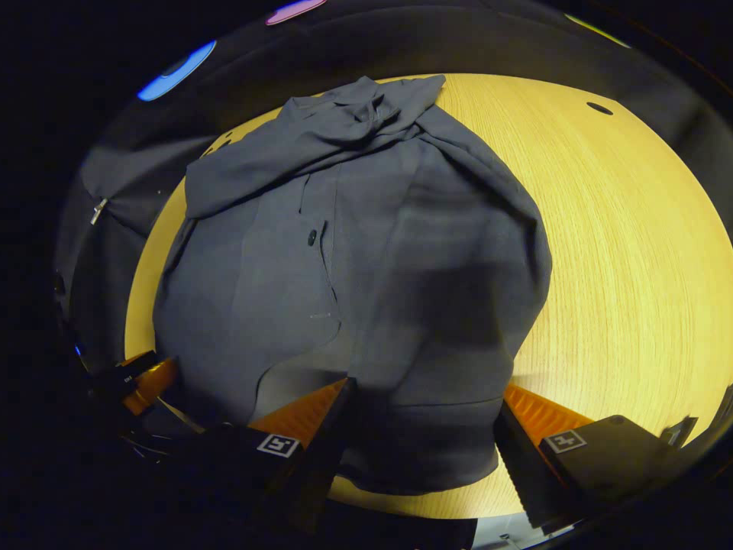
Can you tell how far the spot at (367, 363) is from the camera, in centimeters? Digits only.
14.4

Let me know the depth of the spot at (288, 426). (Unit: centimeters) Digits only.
8.7

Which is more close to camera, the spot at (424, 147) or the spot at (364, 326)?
spot at (364, 326)

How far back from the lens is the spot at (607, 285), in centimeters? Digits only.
11.2

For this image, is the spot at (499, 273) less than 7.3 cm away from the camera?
No.

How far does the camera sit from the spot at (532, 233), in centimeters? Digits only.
14.1

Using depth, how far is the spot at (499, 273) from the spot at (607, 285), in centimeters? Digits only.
9.1

